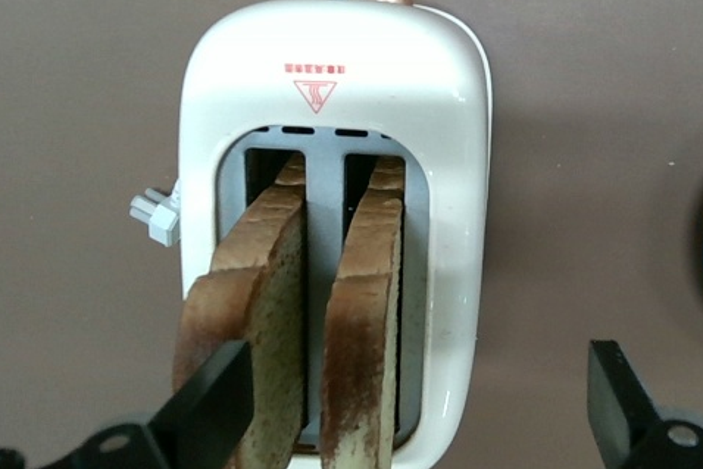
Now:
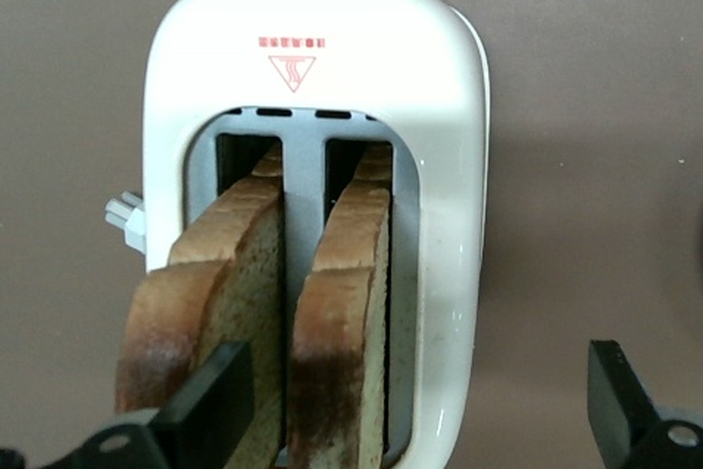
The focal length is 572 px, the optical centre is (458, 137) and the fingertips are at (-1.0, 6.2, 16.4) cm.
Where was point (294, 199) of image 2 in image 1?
[316, 207]
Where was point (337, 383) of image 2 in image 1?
[362, 376]
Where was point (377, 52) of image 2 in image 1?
[391, 77]
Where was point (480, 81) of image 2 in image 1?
[483, 100]
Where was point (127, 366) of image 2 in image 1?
[182, 361]
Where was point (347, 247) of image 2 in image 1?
[368, 256]
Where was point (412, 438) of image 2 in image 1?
[421, 420]
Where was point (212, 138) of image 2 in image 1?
[241, 153]
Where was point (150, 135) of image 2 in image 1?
[186, 150]
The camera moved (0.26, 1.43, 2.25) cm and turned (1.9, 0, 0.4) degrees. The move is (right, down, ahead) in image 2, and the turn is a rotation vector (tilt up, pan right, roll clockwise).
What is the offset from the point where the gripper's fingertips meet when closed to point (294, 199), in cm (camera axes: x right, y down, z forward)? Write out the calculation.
In image 1: (316, 207)
Lens distortion: small
Without the rotation = (316, 207) rotated by (-1.9, 0, -0.4) degrees = (316, 227)
Disparity in y = 227 - 199 = 28 px
Pixels from centre = 227 - 137 = 90 px
Depth = (focal length · move down - pixels from centre · move ahead) / disparity = (572 · 1.43 - 90 · 2.25) / 28 = (817.96 - 202.5) / 28 = 615.46 / 28 = 22.0 cm
Right of the camera = (x - centre x) · depth / focal length = (294 - 458) · 22.0 / 572 = -6.3 cm
Down from the camera = (y - centre y) · depth / focal length = (199 - 137) · 22.0 / 572 = 2.4 cm
From the fingertips = (right, down, depth) - fingertips = (-6.3, 2.4, 22.0) - (-1.0, 6.2, 16.4) = (-5.3, -3.8, 5.6) cm
If I closed now, would that point be between the fingertips? no
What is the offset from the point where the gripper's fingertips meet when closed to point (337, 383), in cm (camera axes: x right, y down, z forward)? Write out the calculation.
In image 1: (362, 376)
Lens distortion: small
Without the rotation = (362, 376) rotated by (-1.9, 0, -0.4) degrees = (362, 399)
Disparity in x = 362 - 337 = 25 px
Pixels from centre = 362 - 458 = -96 px
Depth = (focal length · move right - pixels from centre · move ahead) / disparity = (572 · 0.26 - (-96) · 2.25) / 25 = (148.72 - (-216)) / 25 = 364.72 / 25 = 14.6 cm
Right of the camera = (x - centre x) · depth / focal length = (337 - 458) · 14.6 / 572 = -3.1 cm
Down from the camera = (y - centre y) · depth / focal length = (383 - 137) · 14.6 / 572 = 6.3 cm
From the fingertips = (right, down, depth) - fingertips = (-3.1, 6.3, 14.6) - (-1.0, 6.2, 16.4) = (-2.1, 0.1, -1.8) cm
If I closed now, would that point be between the fingertips? maybe
